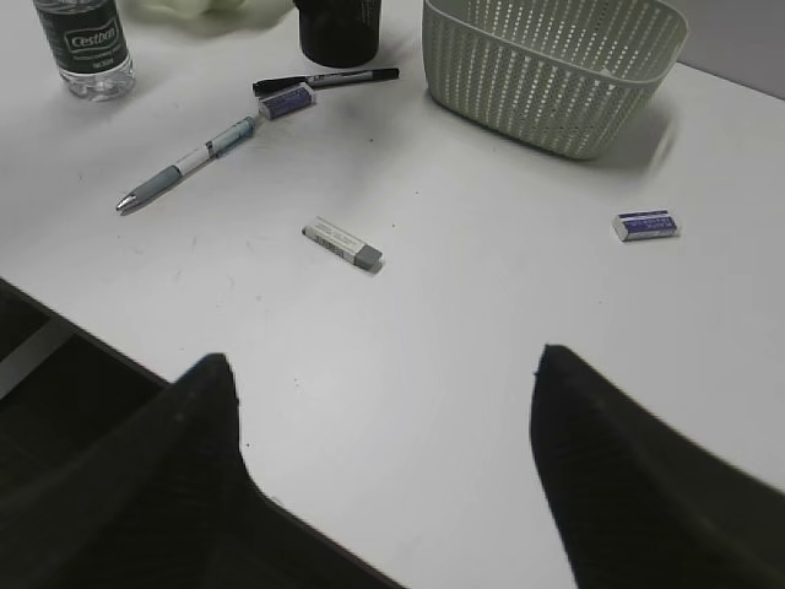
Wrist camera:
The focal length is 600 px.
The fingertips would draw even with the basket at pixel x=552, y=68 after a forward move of 36.5 centimetres.
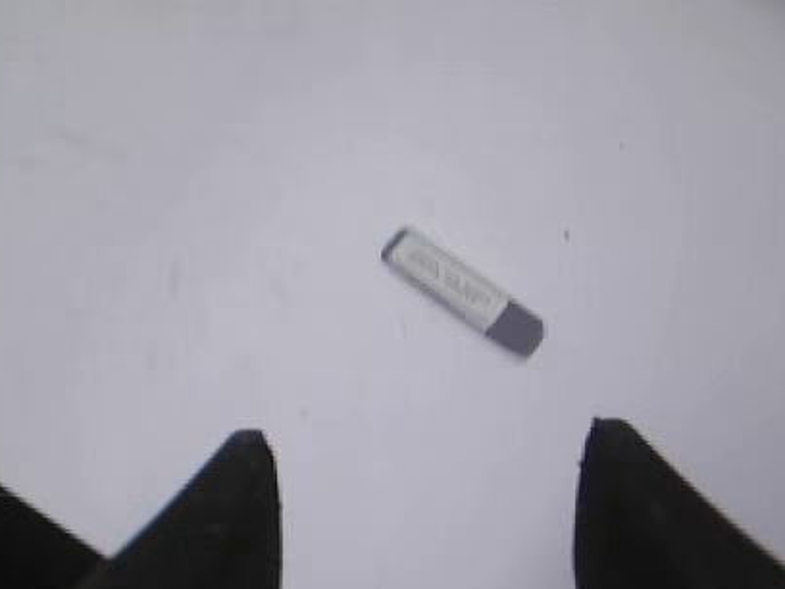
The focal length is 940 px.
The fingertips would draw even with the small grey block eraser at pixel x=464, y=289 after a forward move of 20.4 centimetres.
